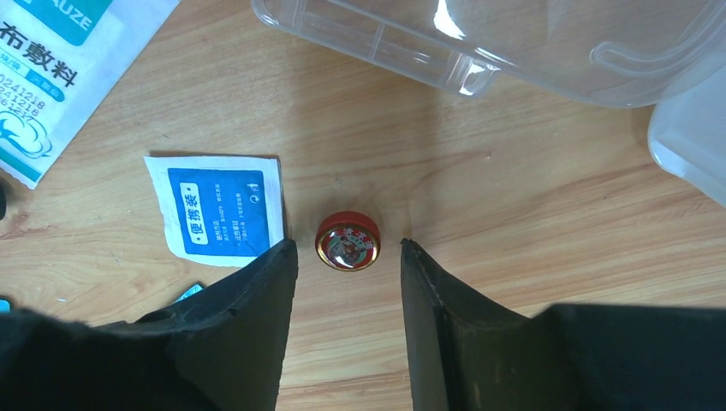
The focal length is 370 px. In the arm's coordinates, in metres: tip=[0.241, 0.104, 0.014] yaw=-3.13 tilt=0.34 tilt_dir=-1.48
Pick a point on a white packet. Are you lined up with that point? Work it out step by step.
White packet: at (217, 192)
Spot straight below the gripper: (344, 247)
Gap right in the picture ≈ -0.048 m
Gap up in the picture ≈ 0.026 m
Picture right, in the arm's axes = (cos(yaw), sin(yaw)) = (cos(-3.13), sin(-3.13)) = (-1.000, -0.012)
Picture up, in the arm's axes = (-sin(yaw), cos(yaw)) = (0.012, -1.000)
Move = gap right × picture right + gap up × picture up = -0.048 × (-1.000, -0.012) + 0.026 × (0.012, -1.000) = (0.048, -0.025) m
Goal = tip + move = (0.241, 0.104) + (0.048, -0.025) = (0.289, 0.079) m
Length of the move = √(0.048² + (-0.025)²) = 0.054 m
Lined up (within 0.02 m)? 0.054 ≥ 0.02, so no
